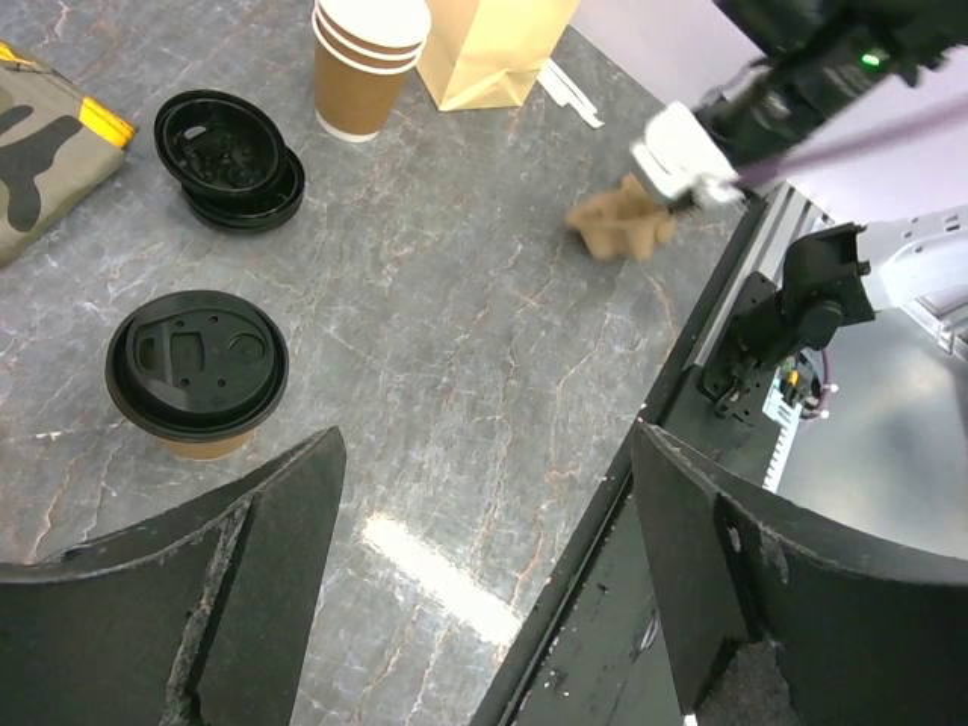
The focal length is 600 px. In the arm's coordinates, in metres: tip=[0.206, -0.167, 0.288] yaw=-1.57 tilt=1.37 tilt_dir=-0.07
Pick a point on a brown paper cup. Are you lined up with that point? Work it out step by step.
Brown paper cup: at (357, 86)
Spot straight below the gripper: (342, 583)
Gap right in the picture ≈ -0.039 m, ignoring height (the point only appears right of the landing spot because of the viewpoint)
Gap up in the picture ≈ 0.370 m
Picture right, in the arm's axes = (cos(yaw), sin(yaw)) = (cos(-1.57), sin(-1.57)) = (0.001, -1.000)
Picture up, in the arm's axes = (-sin(yaw), cos(yaw)) = (1.000, 0.001)
Move = gap right × picture right + gap up × picture up = -0.039 × (0.001, -1.000) + 0.370 × (1.000, 0.001) = (0.370, 0.039) m
New position = tip + move = (0.206, -0.167) + (0.370, 0.039) = (0.576, -0.128) m
Length of the move = √(0.370² + 0.039²) = 0.372 m
Lined up (within 0.02 m)? 0.372 ≥ 0.02, so no
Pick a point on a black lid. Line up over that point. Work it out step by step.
Black lid: at (197, 371)
Spot straight below the gripper: (342, 583)
Gap right in the picture ≈ -0.097 m
Gap up in the picture ≈ 0.086 m
Picture right, in the arm's axes = (cos(yaw), sin(yaw)) = (cos(-1.57), sin(-1.57)) = (0.001, -1.000)
Picture up, in the arm's axes = (-sin(yaw), cos(yaw)) = (1.000, 0.001)
Move = gap right × picture right + gap up × picture up = -0.097 × (0.001, -1.000) + 0.086 × (1.000, 0.001) = (0.086, 0.097) m
New position = tip + move = (0.206, -0.167) + (0.086, 0.097) = (0.292, -0.070) m
Length of the move = √(0.086² + 0.097²) = 0.130 m
Lined up before the move (within 0.02 m)? 0.130 ≥ 0.02, so no
